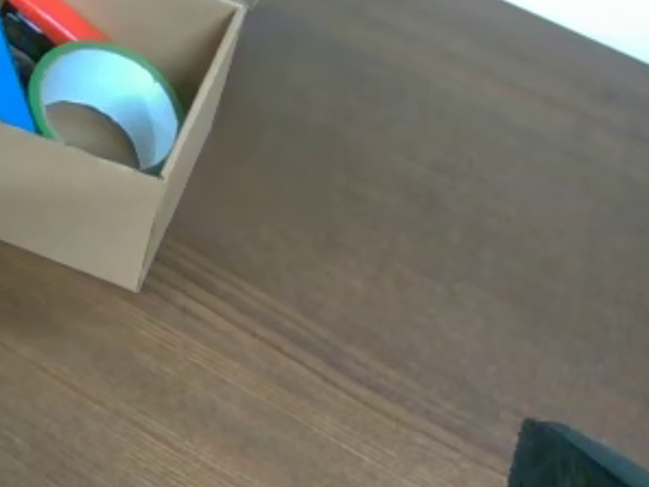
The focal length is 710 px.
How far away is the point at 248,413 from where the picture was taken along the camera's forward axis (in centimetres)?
36.3

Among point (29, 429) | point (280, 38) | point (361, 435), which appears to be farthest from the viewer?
point (280, 38)

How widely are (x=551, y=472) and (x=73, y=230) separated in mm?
286

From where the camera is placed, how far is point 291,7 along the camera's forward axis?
0.555 m

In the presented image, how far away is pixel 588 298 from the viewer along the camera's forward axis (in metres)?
0.483

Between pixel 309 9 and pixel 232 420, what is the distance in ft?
1.122

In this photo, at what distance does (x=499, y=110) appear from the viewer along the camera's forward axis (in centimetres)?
56.1

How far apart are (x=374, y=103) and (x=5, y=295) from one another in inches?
11.57

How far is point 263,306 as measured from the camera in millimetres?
399

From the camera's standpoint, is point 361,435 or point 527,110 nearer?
point 361,435

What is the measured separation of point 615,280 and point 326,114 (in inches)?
8.35

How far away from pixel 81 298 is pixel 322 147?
196 millimetres

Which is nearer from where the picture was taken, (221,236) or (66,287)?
(66,287)

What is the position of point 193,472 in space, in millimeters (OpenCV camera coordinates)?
(-62, 108, 337)

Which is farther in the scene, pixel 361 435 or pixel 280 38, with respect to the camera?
pixel 280 38

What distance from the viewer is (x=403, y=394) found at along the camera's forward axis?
0.399 meters

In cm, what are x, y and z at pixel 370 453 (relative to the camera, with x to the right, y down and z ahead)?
(2.1, 10.5, 37.5)

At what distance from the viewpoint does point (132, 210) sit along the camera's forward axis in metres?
0.311

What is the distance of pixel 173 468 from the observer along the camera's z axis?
335mm

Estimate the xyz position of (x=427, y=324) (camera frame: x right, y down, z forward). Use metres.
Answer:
(0.056, 0.046, 0.430)

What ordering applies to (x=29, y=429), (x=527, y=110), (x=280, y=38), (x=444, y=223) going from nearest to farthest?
(x=29, y=429) → (x=444, y=223) → (x=280, y=38) → (x=527, y=110)

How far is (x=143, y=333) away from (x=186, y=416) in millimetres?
49

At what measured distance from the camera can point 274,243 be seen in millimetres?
425
